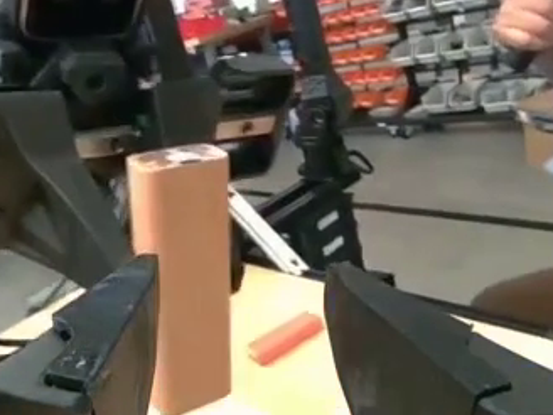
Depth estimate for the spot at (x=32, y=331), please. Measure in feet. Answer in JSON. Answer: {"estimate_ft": 2.1}
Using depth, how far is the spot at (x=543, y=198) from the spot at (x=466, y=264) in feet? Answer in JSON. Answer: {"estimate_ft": 2.1}
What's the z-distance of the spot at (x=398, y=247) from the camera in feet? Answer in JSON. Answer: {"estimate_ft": 8.0}
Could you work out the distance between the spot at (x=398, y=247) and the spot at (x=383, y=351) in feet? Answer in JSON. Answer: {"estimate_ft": 7.9}
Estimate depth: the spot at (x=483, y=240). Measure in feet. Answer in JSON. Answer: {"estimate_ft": 7.6}
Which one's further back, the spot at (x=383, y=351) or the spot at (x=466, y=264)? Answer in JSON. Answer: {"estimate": "spot at (x=466, y=264)"}
